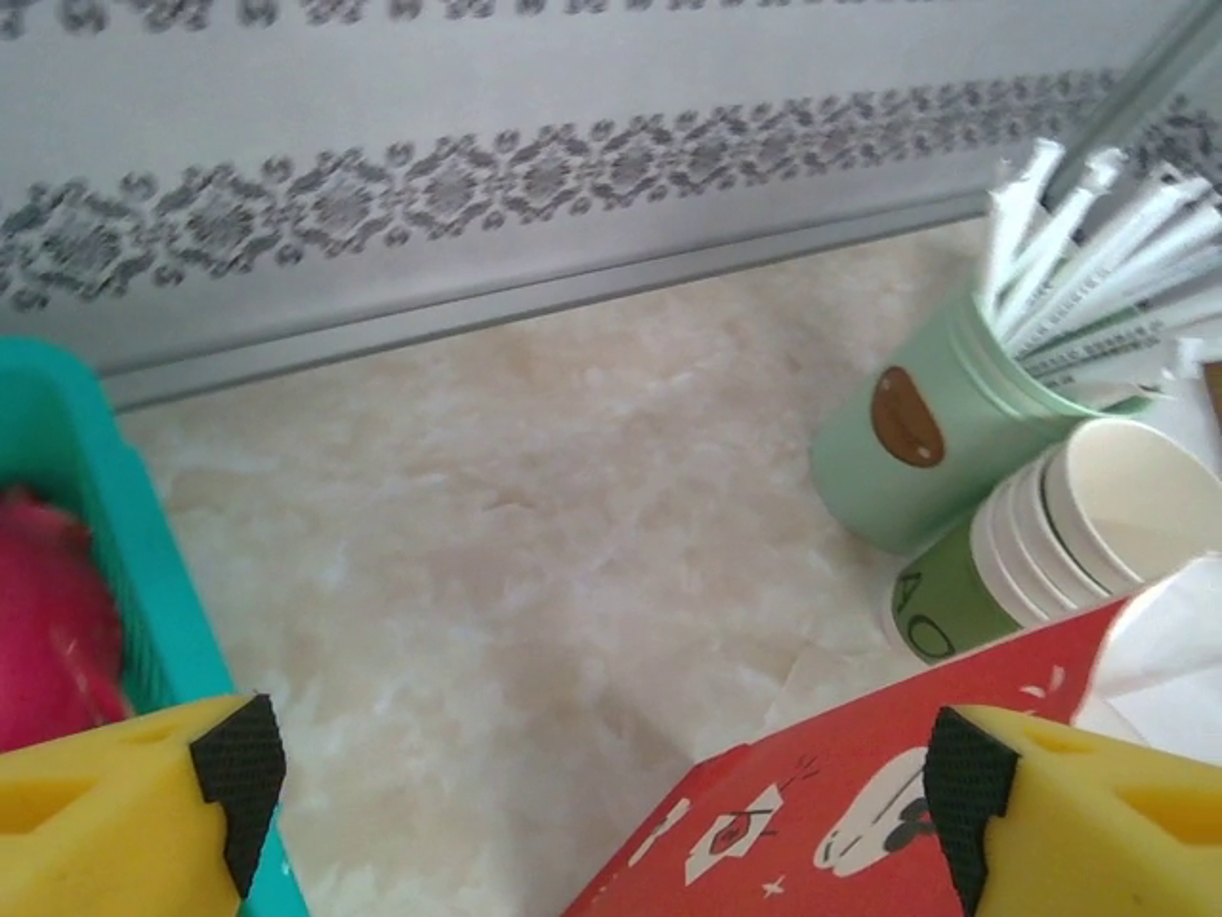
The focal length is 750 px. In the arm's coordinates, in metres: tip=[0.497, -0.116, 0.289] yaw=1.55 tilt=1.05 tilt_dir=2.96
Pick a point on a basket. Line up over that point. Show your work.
Basket: at (62, 444)
Spot straight below the gripper: (434, 883)
Gap right in the image: about -0.164 m
Gap up in the image: about 0.138 m
Image right, in the arm's axes = (cos(yaw), sin(yaw)) = (cos(1.55), sin(1.55)) = (0.021, 1.000)
Image up, in the arm's axes = (-sin(yaw), cos(yaw)) = (-1.000, 0.021)
Move = gap right * image right + gap up * image up = -0.164 * (0.021, 1.000) + 0.138 * (-1.000, 0.021) = (-0.141, -0.161) m
New position = tip + move = (0.497, -0.116) + (-0.141, -0.161) = (0.356, -0.277) m
Distance to move = sqrt((-0.141)^2 + (-0.161)^2) = 0.214 m
Lined up before the move (within 0.02 m)? 0.214 >= 0.02, so no
